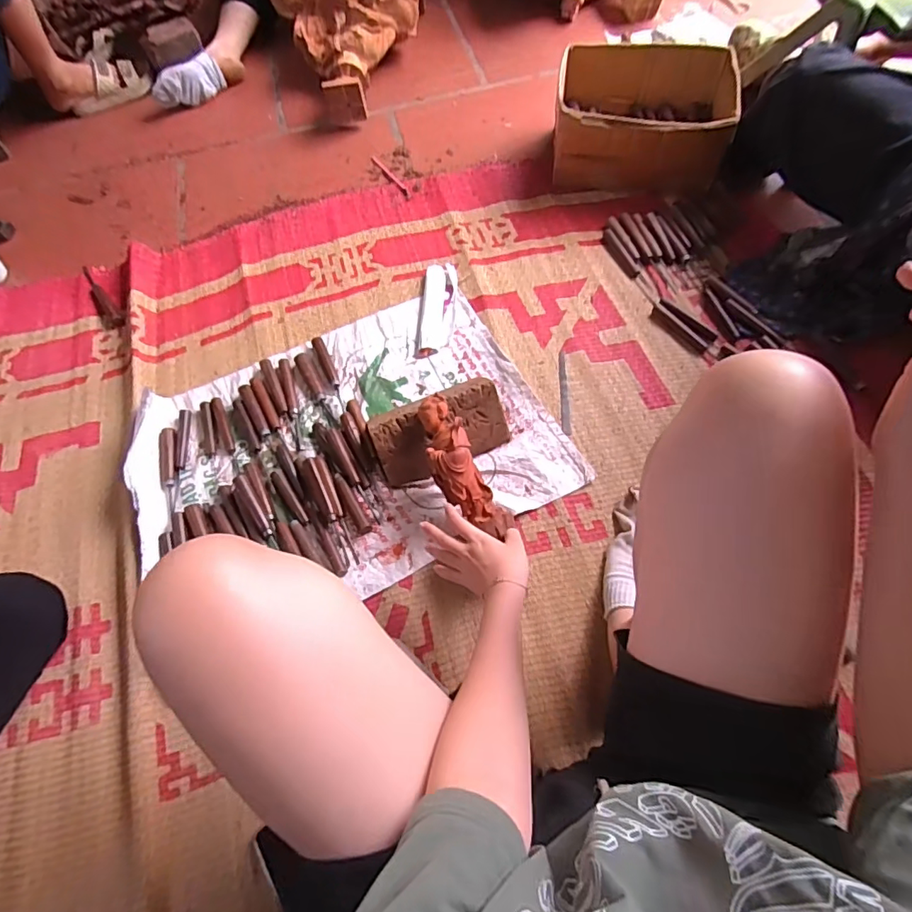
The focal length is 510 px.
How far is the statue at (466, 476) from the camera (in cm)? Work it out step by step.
Edge pixels: (426, 398), (501, 540)
Real size ~ 22.6 cm
Apparent size = sqrt((501 - 426)**2 + (540 - 398)**2) = 161 px
Distance from the camera = focal length * real size / apparent size = 510 * 22.6 / 161 = 71.6 cm
